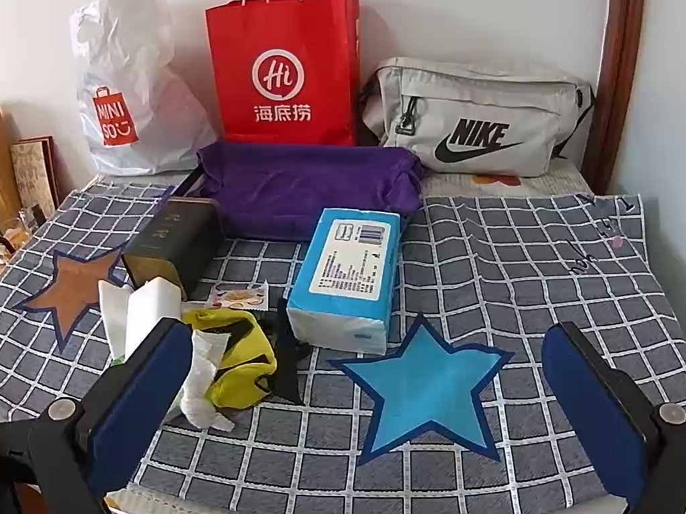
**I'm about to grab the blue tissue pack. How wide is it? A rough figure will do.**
approximately 9cm

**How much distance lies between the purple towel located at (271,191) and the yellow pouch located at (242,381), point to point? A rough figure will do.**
approximately 35cm

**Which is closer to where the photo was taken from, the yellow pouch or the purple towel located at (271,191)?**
the yellow pouch

